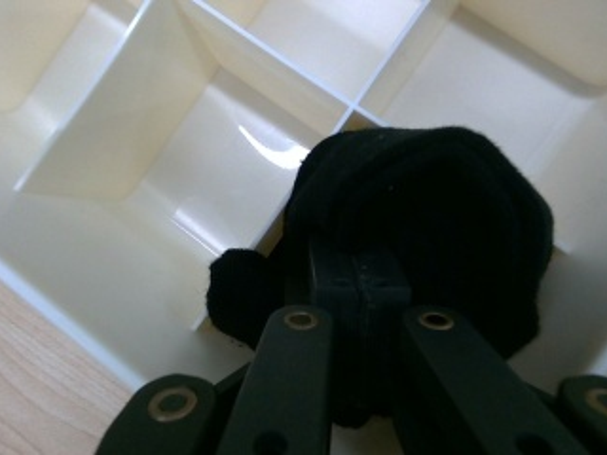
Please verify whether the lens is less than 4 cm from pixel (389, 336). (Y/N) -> N
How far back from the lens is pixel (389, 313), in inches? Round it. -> about 3 in
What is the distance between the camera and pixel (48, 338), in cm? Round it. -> about 15 cm
